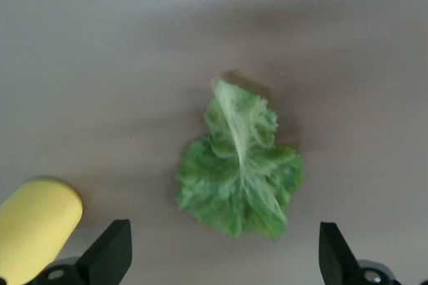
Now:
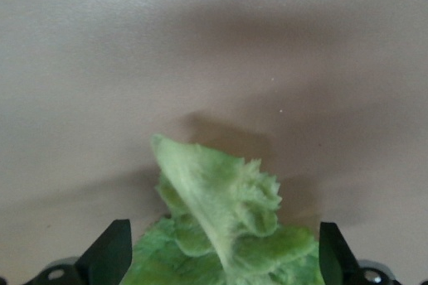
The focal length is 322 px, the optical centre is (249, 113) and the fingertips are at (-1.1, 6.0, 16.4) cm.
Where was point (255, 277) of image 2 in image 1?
[256, 176]
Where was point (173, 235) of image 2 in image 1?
[209, 146]
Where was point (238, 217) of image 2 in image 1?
[251, 133]
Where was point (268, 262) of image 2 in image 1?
[267, 162]
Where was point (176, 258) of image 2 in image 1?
[209, 161]
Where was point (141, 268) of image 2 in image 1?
[187, 166]
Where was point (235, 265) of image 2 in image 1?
[247, 164]
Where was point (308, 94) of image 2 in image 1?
[299, 64]
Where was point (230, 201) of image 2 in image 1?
[249, 122]
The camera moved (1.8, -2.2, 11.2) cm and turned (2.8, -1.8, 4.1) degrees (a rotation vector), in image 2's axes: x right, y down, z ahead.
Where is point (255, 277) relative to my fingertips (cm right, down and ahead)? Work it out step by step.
Match in image 1: (256, 176)
Lens distortion: small
Without the rotation = (256, 176) rotated by (-2.8, 1.8, -4.1) degrees = (271, 192)
Shift in y = 192 - 277 = -85 px
Pixels from centre = 192 - 113 = 79 px
Depth = (focal length * move down - pixels from centre * move ahead) / shift = (322 * (-2.2) - 79 * 11.2) / (-85) = (-708.4 - 884.8) / (-85) = -1593.2 / (-85) = 18.7 cm
Right of the camera = (x - centre x) * depth / focal length = (255 - 249) * 18.7 / 322 = 0.3 cm
Down from the camera = (y - centre y) * depth / focal length = (277 - 113) * 18.7 / 322 = 9.5 cm
Offset = (right, down, depth) - fingertips = (0.3, 9.5, 18.7) - (-1.1, 6.0, 16.4) = (1.4, 3.5, 2.3) cm
Would the fingertips close on that exact spot? no
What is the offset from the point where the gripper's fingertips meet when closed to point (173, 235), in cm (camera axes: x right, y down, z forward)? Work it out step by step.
Match in image 1: (209, 146)
Lens distortion: small
Without the rotation = (209, 146) rotated by (-2.8, 1.8, -4.1) degrees = (222, 164)
Shift in y = 164 - 235 = -71 px
Pixels from centre = 164 - 113 = 51 px
Depth = (focal length * move down - pixels from centre * move ahead) / shift = (322 * (-2.2) - 51 * 11.2) / (-71) = (-708.4 - 571.2) / (-71) = -1279.6 / (-71) = 18.0 cm
Right of the camera = (x - centre x) * depth / focal length = (173 - 249) * 18.0 / 322 = -4.2 cm
Down from the camera = (y - centre y) * depth / focal length = (235 - 113) * 18.0 / 322 = 6.8 cm
Offset = (right, down, depth) - fingertips = (-4.2, 6.8, 18.0) - (-1.1, 6.0, 16.4) = (-3.1, 0.8, 1.6) cm
Would the fingertips close on that exact spot? no
